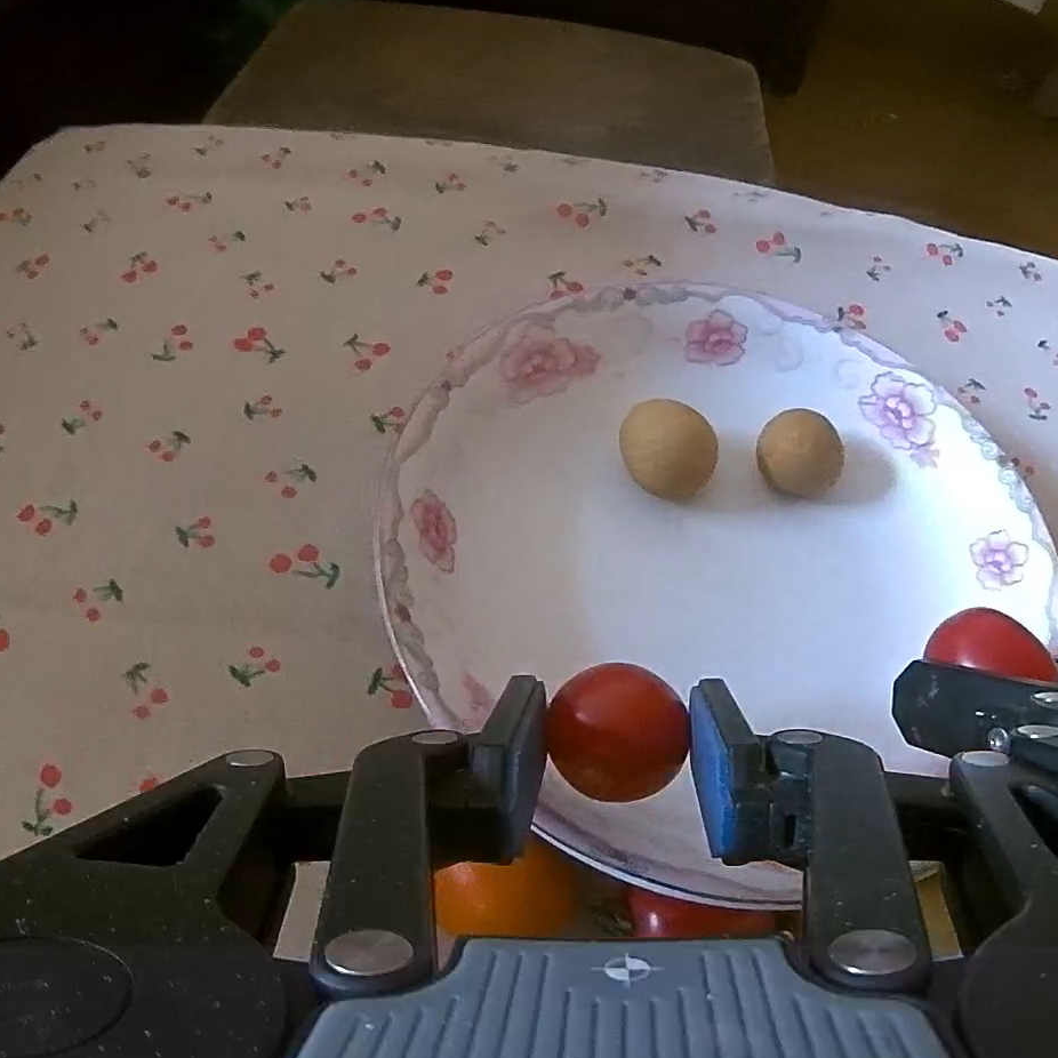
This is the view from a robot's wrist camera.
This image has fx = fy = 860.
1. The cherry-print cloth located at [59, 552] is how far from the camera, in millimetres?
Around 199 millimetres.
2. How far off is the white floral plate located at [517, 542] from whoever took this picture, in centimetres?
Around 22 centimetres.
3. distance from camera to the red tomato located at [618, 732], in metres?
Around 0.14 metres.
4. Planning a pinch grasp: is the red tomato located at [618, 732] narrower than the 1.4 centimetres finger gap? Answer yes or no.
No.
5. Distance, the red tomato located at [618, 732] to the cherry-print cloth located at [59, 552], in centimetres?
Around 17 centimetres.
